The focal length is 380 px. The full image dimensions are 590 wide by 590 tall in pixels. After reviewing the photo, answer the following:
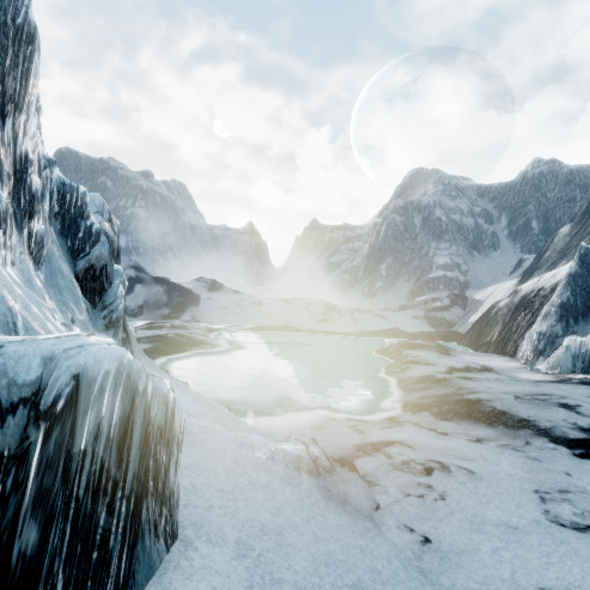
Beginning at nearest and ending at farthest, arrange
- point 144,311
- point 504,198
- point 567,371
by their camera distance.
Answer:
point 567,371 < point 144,311 < point 504,198

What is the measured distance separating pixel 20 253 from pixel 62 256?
1.62 meters

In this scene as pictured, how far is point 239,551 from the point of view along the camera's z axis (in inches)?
138

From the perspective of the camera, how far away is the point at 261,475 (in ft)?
17.9

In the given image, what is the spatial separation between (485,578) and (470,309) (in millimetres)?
43445

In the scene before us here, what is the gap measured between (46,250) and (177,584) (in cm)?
692

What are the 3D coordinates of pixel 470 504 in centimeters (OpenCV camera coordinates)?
(270, 317, 611)

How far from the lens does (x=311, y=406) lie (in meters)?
13.0

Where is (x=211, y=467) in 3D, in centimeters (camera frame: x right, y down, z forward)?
(-106, 217, 511)

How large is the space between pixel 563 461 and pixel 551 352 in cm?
1549

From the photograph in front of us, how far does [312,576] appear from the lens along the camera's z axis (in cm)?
363

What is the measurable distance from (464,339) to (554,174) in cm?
5396

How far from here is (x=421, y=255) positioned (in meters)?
64.8

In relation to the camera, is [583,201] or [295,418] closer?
[295,418]

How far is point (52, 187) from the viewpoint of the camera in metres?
8.37

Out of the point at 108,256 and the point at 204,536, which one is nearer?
the point at 204,536

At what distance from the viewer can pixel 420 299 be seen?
168 ft

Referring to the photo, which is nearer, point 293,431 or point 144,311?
point 293,431

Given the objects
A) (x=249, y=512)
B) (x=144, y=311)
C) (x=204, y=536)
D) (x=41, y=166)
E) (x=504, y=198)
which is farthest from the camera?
(x=504, y=198)

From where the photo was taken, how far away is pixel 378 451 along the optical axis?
800 centimetres

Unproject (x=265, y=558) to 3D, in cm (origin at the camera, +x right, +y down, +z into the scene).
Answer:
(-26, 229, 358)

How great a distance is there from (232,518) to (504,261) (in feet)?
219

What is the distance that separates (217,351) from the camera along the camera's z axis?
21231mm
